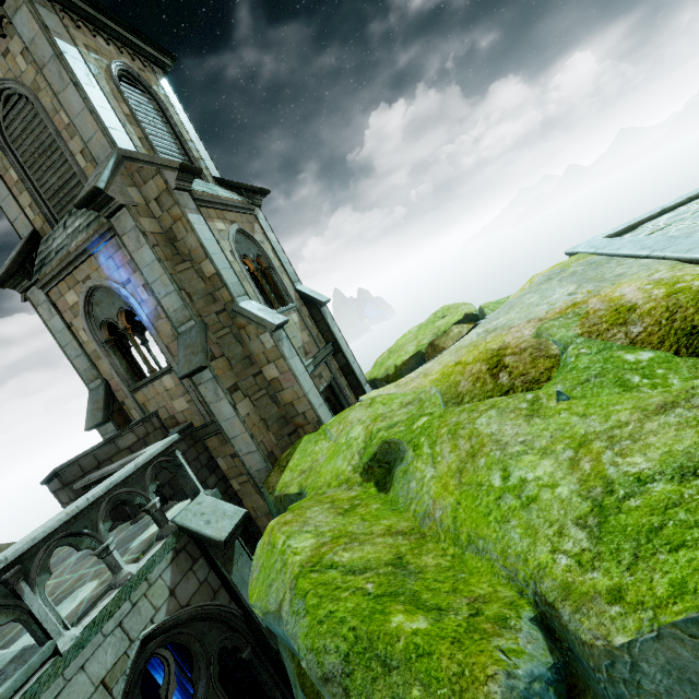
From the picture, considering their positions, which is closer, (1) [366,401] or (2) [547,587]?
(2) [547,587]

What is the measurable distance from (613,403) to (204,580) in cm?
652

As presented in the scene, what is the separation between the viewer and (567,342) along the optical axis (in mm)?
5016

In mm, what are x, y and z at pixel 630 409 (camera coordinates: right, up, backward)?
(2587, -548, -3215)

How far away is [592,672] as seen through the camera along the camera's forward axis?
2.21 metres

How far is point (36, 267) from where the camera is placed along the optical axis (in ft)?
33.8

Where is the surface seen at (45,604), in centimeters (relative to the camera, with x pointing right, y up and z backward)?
(-365, -306, -419)

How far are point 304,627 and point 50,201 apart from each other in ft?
43.6

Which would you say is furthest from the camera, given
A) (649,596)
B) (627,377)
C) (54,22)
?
(54,22)

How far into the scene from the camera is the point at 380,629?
260 cm

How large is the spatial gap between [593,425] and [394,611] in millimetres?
2443

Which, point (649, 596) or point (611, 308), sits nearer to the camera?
point (649, 596)

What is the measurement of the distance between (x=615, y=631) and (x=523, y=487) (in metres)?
1.19

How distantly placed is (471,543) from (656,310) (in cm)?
386

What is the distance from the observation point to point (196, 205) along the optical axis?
32.7ft

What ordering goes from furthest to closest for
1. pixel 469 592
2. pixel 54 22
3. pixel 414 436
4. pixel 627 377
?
pixel 54 22
pixel 414 436
pixel 627 377
pixel 469 592

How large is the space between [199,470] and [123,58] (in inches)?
523

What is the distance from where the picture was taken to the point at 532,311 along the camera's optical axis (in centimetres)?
646

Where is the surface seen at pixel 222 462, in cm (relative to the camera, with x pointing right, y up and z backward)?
(-385, -342, -1056)

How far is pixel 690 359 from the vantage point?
12.9ft

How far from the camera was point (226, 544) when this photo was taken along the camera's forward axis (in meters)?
5.75

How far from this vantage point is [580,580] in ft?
8.05

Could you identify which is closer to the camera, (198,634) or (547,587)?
(547,587)
